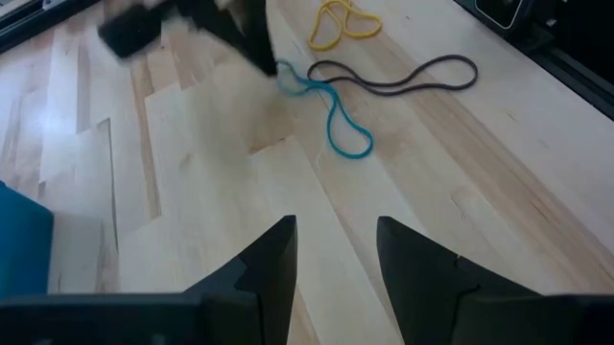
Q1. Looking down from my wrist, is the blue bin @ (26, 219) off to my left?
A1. yes

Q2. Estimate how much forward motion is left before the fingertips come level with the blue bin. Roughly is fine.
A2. 14 centimetres

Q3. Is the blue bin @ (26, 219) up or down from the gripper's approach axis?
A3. down

